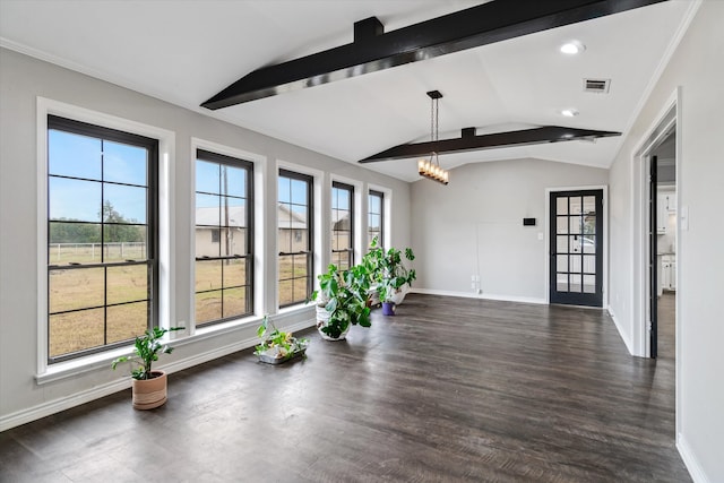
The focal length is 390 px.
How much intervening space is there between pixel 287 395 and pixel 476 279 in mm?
5803

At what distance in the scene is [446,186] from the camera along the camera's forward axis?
8.41 meters

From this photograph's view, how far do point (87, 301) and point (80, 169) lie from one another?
3.61 ft

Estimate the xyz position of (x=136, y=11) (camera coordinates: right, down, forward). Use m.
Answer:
(-1.52, -1.55, 2.61)

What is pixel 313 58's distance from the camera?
318 centimetres

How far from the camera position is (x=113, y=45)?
2.87 m

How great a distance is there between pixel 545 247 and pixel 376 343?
447cm

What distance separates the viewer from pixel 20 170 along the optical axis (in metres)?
2.71

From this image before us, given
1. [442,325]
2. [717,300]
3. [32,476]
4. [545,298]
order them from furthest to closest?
[545,298]
[442,325]
[32,476]
[717,300]

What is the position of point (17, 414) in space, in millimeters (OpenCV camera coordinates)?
(-2397, 1205, 2688)

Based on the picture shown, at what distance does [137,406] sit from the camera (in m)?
2.95

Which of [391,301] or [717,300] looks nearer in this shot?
[717,300]

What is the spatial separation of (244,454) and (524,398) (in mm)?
2203

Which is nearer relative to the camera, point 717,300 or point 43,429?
point 717,300

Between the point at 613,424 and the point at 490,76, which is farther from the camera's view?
the point at 490,76

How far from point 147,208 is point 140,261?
0.51 metres

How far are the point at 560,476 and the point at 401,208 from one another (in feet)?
21.7

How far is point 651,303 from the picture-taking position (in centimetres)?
418

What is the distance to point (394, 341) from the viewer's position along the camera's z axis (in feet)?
16.1

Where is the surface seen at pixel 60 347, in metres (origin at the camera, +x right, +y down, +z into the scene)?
(-2.40, 0.85, 3.08)

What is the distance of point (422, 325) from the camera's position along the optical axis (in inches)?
226

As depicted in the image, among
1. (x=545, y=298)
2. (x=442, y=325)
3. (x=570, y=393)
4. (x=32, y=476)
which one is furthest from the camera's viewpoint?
(x=545, y=298)

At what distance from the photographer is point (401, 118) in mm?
5363
